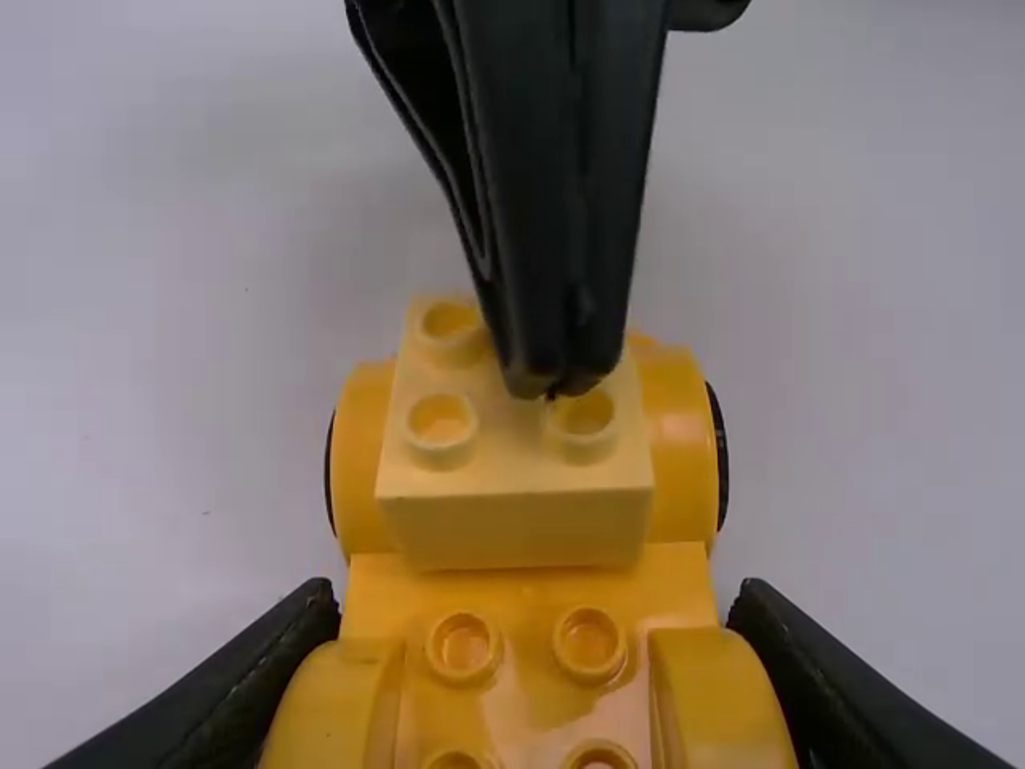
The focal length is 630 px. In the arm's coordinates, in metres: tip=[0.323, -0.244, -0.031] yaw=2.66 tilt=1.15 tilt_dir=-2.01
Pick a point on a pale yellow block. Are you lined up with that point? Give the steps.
Pale yellow block: pixel (513, 523)
Where the gripper would land, going straight down: (529, 617)
Offset right in the image ~ 0.000 m
Offset up in the image ~ 0.004 m
Image right, in the arm's axes = (cos(yaw), sin(yaw)) = (cos(2.66), sin(2.66)) = (-0.886, 0.463)
Image up, in the arm's axes = (-sin(yaw), cos(yaw)) = (-0.463, -0.886)
Move = offset right * image right + offset up * image up = 0.000 * (-0.886, 0.463) + 0.004 * (-0.463, -0.886) = (-0.002, -0.004) m
New position = tip + move = (0.323, -0.244) + (-0.002, -0.004) = (0.321, -0.248) m
Length of the move = sqrt((-0.002)**2 + (-0.004)**2) = 0.004 m
Lined up (within 0.02 m)? 0.004 < 0.02, so yes
